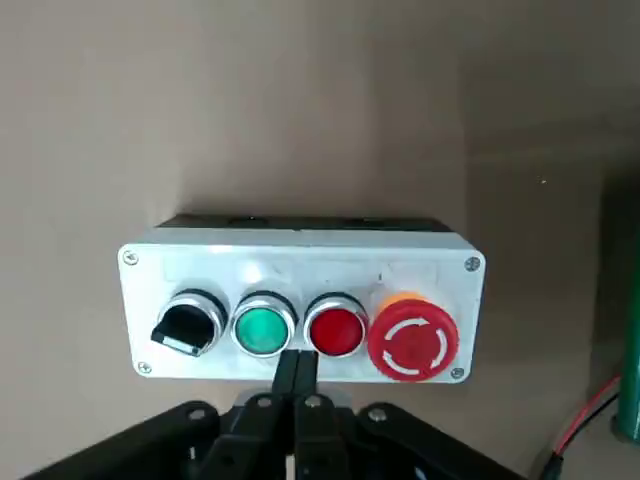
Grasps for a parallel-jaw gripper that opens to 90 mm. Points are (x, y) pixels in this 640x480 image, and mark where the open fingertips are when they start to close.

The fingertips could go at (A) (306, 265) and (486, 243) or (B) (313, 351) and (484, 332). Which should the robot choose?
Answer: B

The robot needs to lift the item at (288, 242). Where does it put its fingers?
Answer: [[303, 223], [328, 379]]

